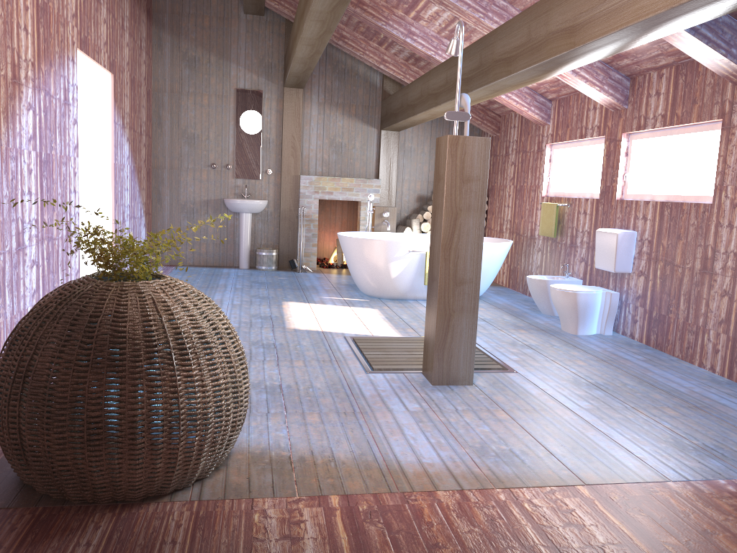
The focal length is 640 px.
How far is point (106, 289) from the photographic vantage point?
2346 mm

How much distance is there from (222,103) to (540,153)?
13.9 ft

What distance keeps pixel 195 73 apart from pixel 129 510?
731cm

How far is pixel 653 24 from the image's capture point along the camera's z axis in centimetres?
301

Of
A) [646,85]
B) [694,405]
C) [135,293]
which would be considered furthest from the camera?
[646,85]

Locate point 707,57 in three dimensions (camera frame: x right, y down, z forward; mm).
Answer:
(2189, -1409, 4117)

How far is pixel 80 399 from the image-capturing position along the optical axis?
2.12m

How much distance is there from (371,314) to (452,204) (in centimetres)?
242

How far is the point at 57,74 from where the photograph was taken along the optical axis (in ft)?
15.0

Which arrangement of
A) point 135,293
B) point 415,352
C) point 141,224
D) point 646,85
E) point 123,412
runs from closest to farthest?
point 123,412
point 135,293
point 415,352
point 646,85
point 141,224

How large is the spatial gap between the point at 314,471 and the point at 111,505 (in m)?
0.77

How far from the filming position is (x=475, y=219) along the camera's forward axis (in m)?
3.73

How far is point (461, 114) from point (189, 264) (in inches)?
229

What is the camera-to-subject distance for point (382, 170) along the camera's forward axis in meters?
9.00

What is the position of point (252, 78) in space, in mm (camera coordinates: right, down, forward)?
(-1557, -2672, 8602)

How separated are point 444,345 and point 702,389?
1.69 meters

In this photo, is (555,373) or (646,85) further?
(646,85)

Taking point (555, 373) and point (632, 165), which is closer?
point (555, 373)

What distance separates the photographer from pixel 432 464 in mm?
2726

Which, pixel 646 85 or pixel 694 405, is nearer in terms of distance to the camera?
pixel 694 405

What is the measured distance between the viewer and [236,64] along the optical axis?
854cm

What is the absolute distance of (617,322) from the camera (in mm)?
5643

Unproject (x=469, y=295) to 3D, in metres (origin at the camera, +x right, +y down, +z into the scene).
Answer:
(0.60, 0.11, 3.79)
